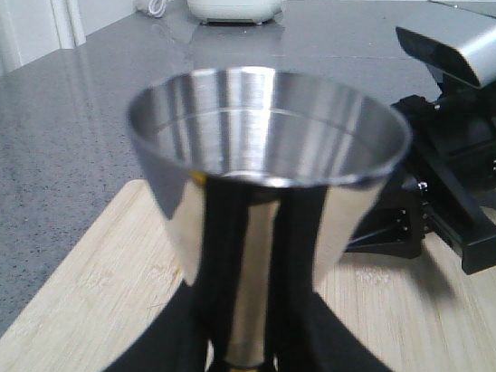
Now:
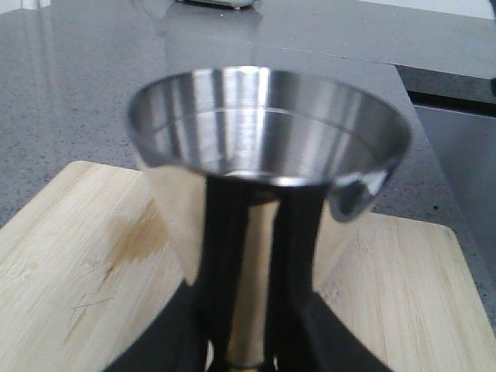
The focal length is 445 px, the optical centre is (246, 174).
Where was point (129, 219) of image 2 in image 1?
hidden
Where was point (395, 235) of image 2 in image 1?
hidden
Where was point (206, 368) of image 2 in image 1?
moved
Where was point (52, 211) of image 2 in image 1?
[118, 226]
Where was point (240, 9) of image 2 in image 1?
[262, 24]
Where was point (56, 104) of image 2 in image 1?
[105, 132]
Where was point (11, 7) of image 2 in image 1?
[51, 49]
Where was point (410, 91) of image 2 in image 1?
[440, 83]
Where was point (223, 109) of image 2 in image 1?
moved
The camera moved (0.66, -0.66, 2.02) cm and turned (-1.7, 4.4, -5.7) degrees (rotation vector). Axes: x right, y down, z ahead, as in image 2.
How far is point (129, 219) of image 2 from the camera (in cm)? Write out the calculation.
Same point in image 1: hidden, so can't triangulate
Depth ≈ 28.2 cm
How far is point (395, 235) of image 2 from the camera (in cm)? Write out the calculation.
Same point in image 1: hidden, so can't triangulate
Depth ≈ 29.6 cm
